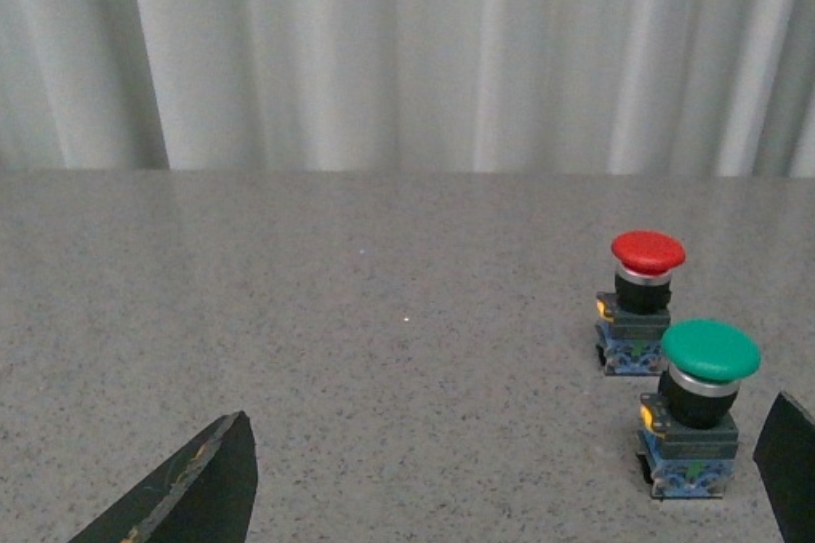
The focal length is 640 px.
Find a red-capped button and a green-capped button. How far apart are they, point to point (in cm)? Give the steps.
Red-capped button: pixel (647, 252), depth ~ 33.6 cm
Green-capped button: pixel (711, 351), depth ~ 25.8 cm
Difference across the image ~ 4.5 cm
Depth difference = 33.6 - 25.8 = 7.8 cm
Total distance = sqrt(difference across the image**2 + depth difference**2) = sqrt(4.5**2 + 7.8**2) = 9.0 cm
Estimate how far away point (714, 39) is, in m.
0.629
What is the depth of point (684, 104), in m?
0.661
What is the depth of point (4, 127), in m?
0.693
